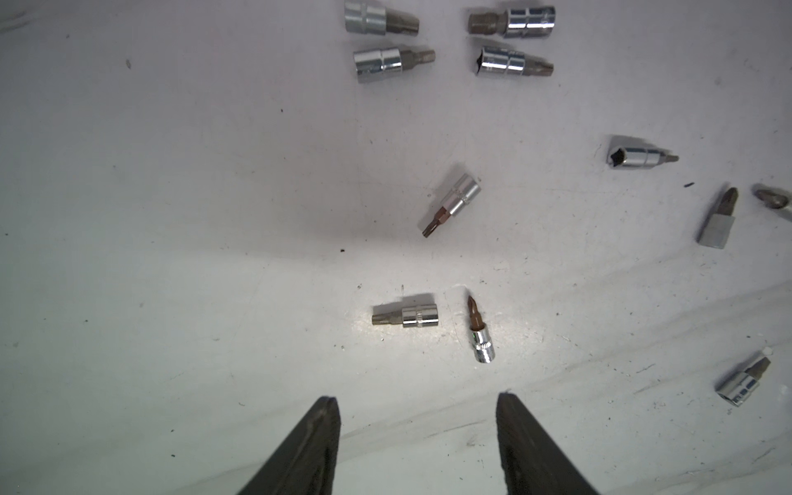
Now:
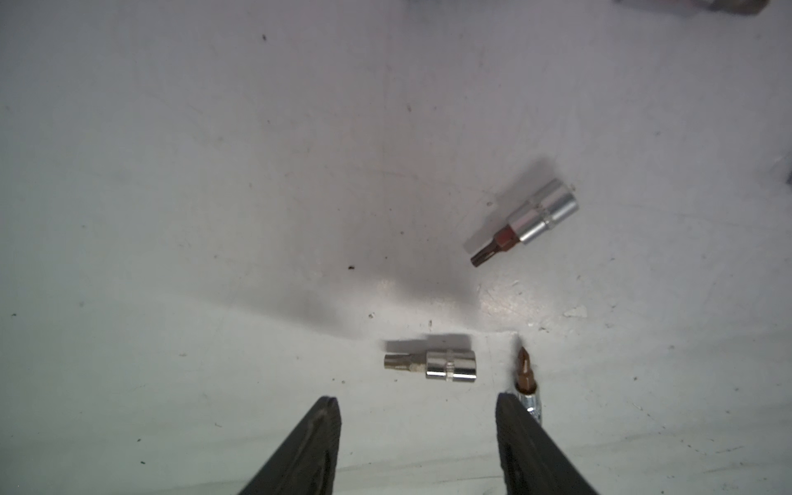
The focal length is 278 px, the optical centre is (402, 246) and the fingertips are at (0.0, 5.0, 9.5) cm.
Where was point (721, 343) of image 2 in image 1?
[607, 277]
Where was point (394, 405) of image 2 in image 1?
[384, 362]
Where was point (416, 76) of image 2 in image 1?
[373, 123]
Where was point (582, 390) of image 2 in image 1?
[522, 329]
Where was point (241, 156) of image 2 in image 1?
[265, 182]
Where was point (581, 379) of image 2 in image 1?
[519, 319]
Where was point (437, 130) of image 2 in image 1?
[389, 152]
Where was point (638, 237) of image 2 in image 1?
[527, 206]
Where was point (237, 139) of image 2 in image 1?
[263, 171]
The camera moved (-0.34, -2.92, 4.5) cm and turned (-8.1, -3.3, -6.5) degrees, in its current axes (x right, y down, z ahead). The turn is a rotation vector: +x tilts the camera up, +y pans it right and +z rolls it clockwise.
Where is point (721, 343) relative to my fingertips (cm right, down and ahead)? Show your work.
Same point in image 1: (607, 277)
Lens distortion: small
With the camera's turn undone = (607, 277) rotated by (8.1, 3.3, 6.5) degrees = (627, 263)
Parallax in x = 627 - 721 = -94 px
Pixels from centre = 627 - 402 = 225 px
Depth = (focal length * move right - pixels from centre * move ahead) / parallax = (278 * (-0.34) - 225 * 4.5) / (-94) = (-94.52 - 1012.5) / (-94) = -1107.02 / (-94) = 11.8 cm
Right of the camera ≈ 13.6 cm
Down from the camera ≈ 3.9 cm
Offset = (right, down, depth) - fingertips = (13.6, 3.9, 11.8) - (0.0, 5.0, 9.5) = (13.6, -1.1, 2.3) cm
Is that point where the fingertips would close? no
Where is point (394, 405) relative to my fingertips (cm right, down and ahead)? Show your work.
Same point in image 1: (384, 362)
Lens distortion: small
With the camera's turn undone = (384, 362) rotated by (8.1, 3.3, 6.5) degrees = (390, 316)
Parallax in y = 316 - 405 = -89 px
Pixels from centre = 316 - 246 = 70 px
Depth = (focal length * move down - pixels from centre * move ahead) / parallax = (278 * (-2.92) - 70 * 4.5) / (-89) = (-811.76 - 315) / (-89) = -1126.76 / (-89) = 12.7 cm
Right of the camera ≈ -0.3 cm
Down from the camera ≈ 6.8 cm
Offset = (right, down, depth) - fingertips = (-0.3, 6.8, 12.7) - (0.0, 5.0, 9.5) = (-0.3, 1.8, 3.2) cm
Is that point where the fingertips would close? no
